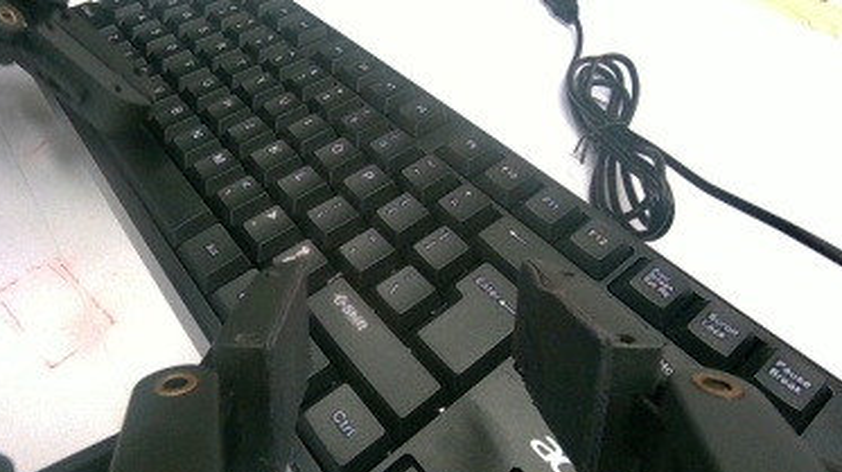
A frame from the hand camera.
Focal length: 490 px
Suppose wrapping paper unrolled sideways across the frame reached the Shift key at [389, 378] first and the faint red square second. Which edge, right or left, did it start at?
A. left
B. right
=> B
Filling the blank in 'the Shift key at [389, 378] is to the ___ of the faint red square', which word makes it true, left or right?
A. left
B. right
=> B
